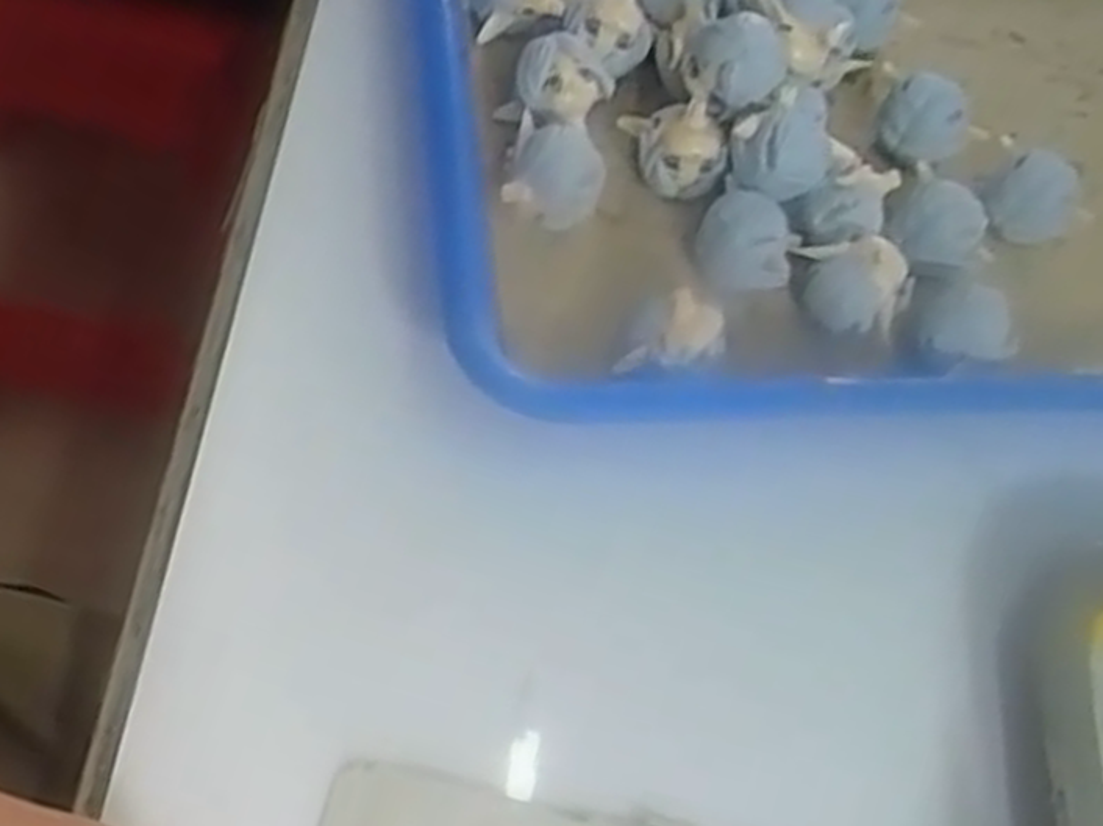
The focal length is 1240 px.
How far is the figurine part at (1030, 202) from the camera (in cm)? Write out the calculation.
Opposite edges: (981, 196), (1078, 196)
Physical size ≈ 2.9 cm
Apparent size = 1078 − 981 = 97 px
Distance from the camera = focal length × physical size / apparent size = 1240 × 2.9 / 97 = 37.1 cm
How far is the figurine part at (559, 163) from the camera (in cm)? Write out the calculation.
Opposite edges: (576, 123), (546, 228)
Physical size ≈ 3.1 cm
Apparent size = √((576 − 546)² + (228 − 123)²) = 109 px
Distance from the camera = focal length × physical size / apparent size = 1240 × 3.1 / 109 = 35.3 cm
